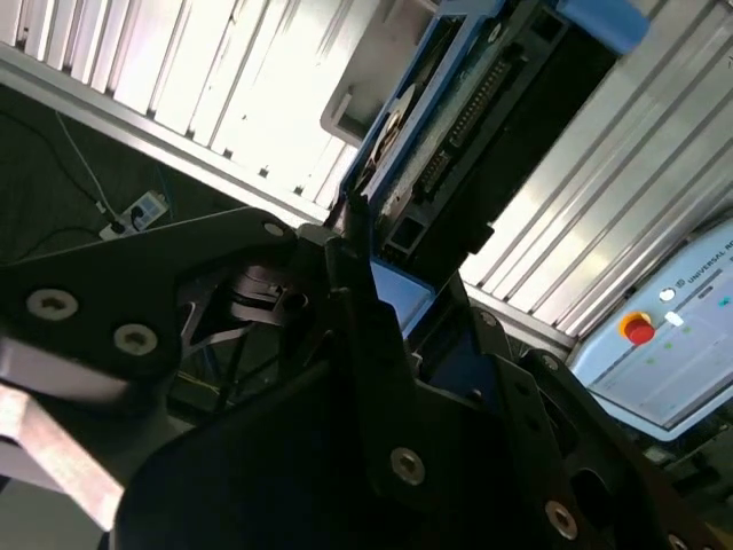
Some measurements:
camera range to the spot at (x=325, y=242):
11.8 cm
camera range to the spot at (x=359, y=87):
42.2 cm
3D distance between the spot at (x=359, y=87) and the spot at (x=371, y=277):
35.9 cm
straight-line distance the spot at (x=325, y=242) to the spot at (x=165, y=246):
4.2 cm
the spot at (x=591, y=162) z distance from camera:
46.6 cm
